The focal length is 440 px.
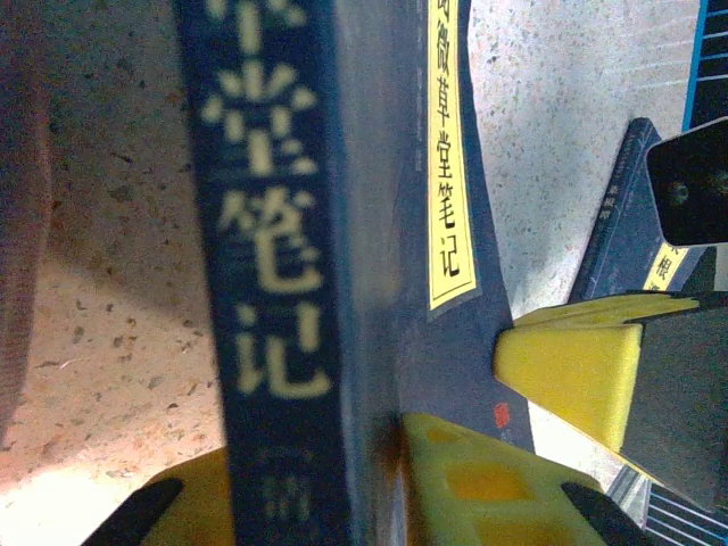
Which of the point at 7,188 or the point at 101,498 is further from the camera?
the point at 101,498

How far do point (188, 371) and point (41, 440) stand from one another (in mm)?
31

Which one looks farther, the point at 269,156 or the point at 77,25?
the point at 77,25

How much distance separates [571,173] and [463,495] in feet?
0.730

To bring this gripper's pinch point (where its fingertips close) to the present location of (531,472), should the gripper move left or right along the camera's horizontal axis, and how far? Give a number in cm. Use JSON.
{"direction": "right", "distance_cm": 2.4}

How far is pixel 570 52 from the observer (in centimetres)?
21.6

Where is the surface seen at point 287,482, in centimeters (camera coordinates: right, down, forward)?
(-0.7, 1.9, 3.9)

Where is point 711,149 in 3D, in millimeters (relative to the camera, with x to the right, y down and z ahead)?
(120, -42, 151)

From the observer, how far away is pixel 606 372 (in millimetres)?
117

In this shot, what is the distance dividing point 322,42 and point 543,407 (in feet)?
0.405

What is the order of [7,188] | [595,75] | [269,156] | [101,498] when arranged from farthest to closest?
[595,75] → [101,498] → [7,188] → [269,156]

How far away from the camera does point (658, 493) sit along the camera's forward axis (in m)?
0.542

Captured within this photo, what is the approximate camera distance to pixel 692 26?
0.352 m

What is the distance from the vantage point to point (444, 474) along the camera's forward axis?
0.213ft

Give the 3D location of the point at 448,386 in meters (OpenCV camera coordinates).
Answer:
(0.023, 0.031, 0.122)

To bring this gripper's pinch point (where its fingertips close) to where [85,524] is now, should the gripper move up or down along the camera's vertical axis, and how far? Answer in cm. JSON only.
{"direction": "down", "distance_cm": 2.1}

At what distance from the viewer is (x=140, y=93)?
90 millimetres

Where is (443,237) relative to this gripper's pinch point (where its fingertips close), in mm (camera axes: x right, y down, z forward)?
(19, -43, 21)

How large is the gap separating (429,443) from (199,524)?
0.121 feet

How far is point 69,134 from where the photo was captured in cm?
8.3

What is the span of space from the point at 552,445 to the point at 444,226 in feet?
0.777

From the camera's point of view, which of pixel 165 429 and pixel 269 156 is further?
pixel 165 429

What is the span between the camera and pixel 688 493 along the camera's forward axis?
4.71 inches

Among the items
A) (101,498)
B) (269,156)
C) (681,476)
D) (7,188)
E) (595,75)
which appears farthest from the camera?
(595,75)

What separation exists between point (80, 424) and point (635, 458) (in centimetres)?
13.7

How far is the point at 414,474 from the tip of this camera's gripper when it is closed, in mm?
29

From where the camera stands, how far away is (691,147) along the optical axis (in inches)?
6.20
